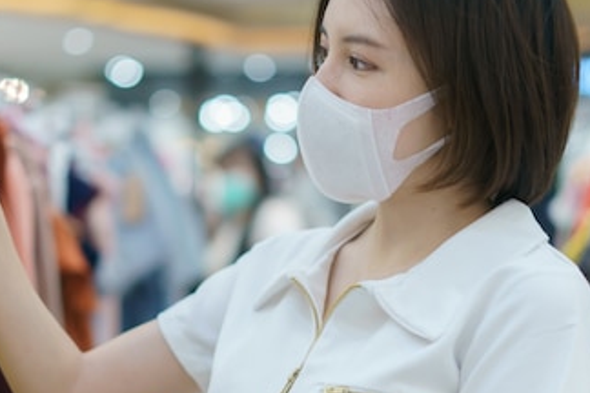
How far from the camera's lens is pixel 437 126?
5.37ft

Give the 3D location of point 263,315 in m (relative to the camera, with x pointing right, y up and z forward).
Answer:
(-0.04, -0.15, 1.77)

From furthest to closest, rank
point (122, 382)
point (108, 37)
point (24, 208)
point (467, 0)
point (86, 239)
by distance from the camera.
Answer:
1. point (108, 37)
2. point (86, 239)
3. point (24, 208)
4. point (122, 382)
5. point (467, 0)

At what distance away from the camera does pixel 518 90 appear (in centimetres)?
157

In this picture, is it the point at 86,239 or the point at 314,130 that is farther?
the point at 86,239

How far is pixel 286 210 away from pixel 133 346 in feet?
14.4

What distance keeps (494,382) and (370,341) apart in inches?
6.7

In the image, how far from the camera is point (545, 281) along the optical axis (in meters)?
1.52

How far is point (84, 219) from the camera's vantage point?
3.69 metres

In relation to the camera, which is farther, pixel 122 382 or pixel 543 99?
pixel 122 382

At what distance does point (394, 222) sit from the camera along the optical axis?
68.0 inches

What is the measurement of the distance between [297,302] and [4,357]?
1.36 ft

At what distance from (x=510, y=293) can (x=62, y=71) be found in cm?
873

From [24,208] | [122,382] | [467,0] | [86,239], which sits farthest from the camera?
[86,239]

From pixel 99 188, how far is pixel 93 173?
0.43 meters

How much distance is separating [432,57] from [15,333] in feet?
2.18

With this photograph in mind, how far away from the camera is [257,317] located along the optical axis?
1771mm

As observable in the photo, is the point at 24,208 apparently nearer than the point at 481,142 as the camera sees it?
No

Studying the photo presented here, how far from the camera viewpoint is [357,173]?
166 centimetres

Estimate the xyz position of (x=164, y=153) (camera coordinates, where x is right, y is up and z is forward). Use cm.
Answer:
(-50, 17, 547)

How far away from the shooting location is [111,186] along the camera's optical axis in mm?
4259

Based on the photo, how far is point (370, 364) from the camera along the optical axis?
5.17 ft

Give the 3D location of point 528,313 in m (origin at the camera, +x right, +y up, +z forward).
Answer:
(0.24, -0.12, 1.50)
